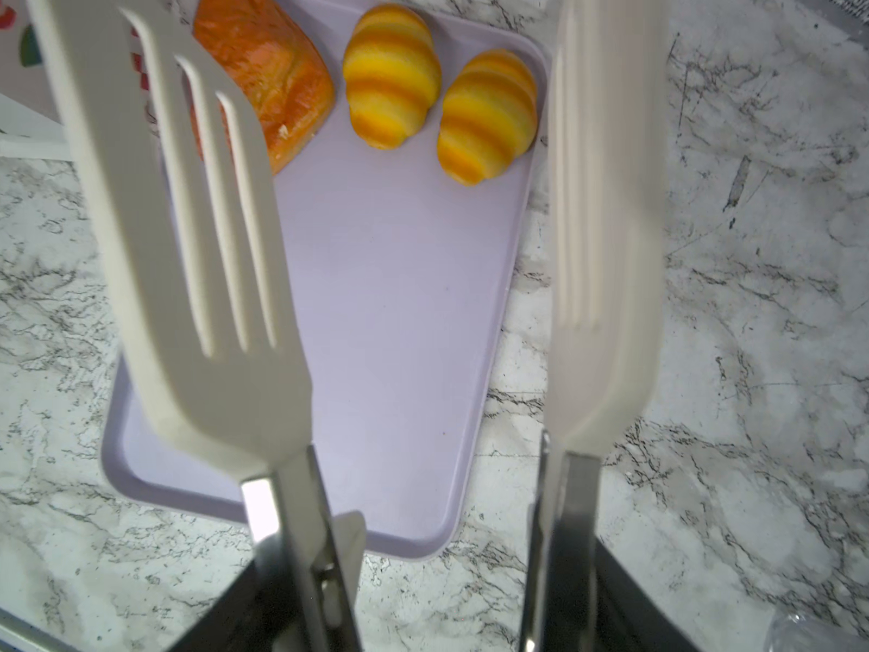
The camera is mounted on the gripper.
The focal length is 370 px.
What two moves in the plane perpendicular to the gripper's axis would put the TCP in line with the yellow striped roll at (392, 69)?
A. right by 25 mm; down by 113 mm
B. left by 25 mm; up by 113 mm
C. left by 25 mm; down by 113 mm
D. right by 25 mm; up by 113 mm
B. left by 25 mm; up by 113 mm
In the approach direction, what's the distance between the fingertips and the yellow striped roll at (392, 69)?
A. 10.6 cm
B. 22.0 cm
B. 22.0 cm
